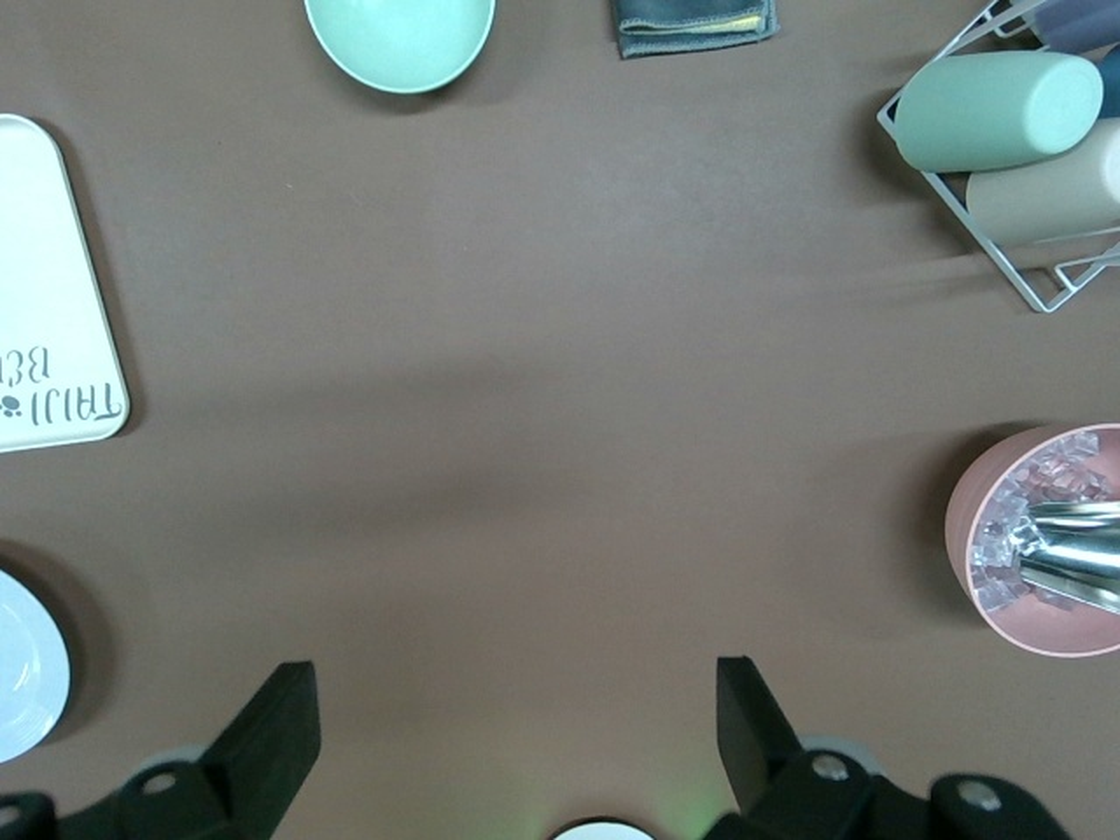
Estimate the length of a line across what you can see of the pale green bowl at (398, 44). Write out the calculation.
True span: about 11.5 cm
Opposite edges: (322, 47), (482, 47)
Apparent span = 482 - 322 = 160 px
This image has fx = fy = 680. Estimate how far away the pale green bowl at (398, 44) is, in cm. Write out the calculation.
Distance = focal length * true span / apparent span = 680 * 11.5 / 160 = 48.9 cm
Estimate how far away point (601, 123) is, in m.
0.544
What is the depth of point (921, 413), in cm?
59.7
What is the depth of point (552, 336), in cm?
58.0
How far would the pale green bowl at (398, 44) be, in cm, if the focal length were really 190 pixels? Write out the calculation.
Distance = focal length * true span / apparent span = 190 * 11.5 / 160 = 13.7 cm
